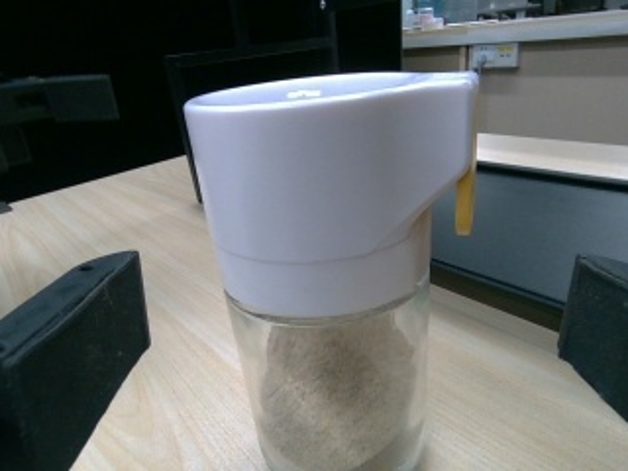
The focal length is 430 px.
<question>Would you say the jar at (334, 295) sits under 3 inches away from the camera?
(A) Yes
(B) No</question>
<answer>B</answer>
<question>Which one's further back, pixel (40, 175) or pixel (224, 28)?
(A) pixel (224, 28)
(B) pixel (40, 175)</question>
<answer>A</answer>
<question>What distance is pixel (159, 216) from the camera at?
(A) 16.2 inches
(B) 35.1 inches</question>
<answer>A</answer>
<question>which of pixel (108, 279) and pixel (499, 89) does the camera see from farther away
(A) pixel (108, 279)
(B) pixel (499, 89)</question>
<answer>B</answer>
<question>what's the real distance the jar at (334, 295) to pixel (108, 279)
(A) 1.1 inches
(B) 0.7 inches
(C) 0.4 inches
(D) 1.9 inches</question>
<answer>D</answer>
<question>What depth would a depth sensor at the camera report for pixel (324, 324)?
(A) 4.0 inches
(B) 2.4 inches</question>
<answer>A</answer>
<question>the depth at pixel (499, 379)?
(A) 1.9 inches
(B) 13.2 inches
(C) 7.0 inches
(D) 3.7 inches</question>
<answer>C</answer>
